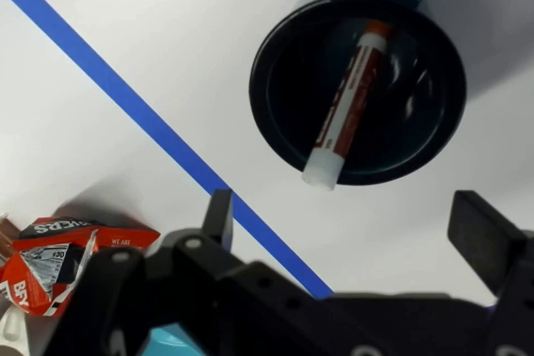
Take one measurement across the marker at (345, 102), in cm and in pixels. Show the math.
True span ~ 1.7 cm
Edges: (334, 98), (363, 110)
Span in pixels = sqrt((363 - 334)**2 + (110 - 98)**2) = 31 px
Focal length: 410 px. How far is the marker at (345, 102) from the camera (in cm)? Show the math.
Distance = focal length * true span / span in pixels = 410 * 1.7 / 31 = 22.5 cm
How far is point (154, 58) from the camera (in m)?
0.32
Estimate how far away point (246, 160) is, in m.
0.36
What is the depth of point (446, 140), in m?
0.20
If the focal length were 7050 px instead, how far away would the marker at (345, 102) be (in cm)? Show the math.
Distance = focal length * true span / span in pixels = 7050 * 1.7 / 31 = 386.6 cm
